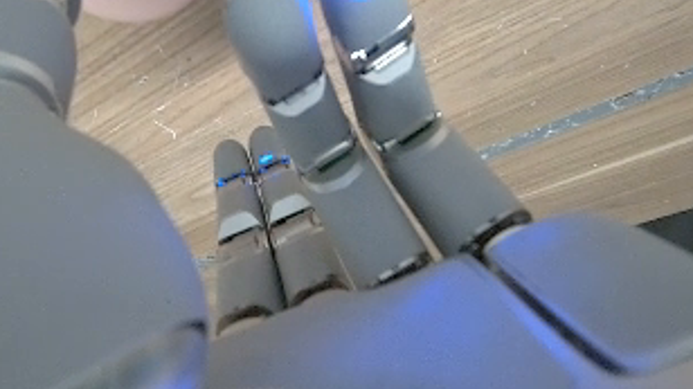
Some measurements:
Given the spot at pixel [462, 84] and the spot at pixel [167, 102], return the one closer to the camera.
=> the spot at pixel [167, 102]
Length of the straight line joining the spot at pixel [122, 68] and the spot at pixel [527, 167]? Write numbers in words.
=> thirty-two centimetres
Is the gap between the camera and the spot at pixel [122, 68] smaller than 9.9 centimetres?
=> no
